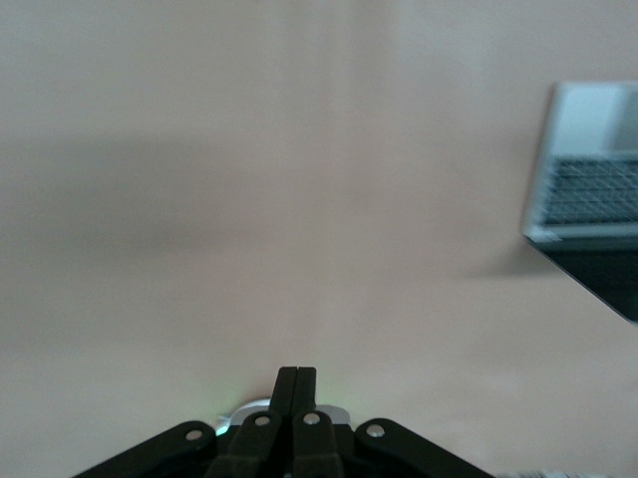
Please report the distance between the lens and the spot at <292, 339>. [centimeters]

61.6

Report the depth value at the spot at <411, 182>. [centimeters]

51.8

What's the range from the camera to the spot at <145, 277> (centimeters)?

54.3

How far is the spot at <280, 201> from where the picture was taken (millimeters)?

513

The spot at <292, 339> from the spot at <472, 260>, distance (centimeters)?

30.3

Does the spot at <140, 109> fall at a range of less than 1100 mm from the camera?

Yes.

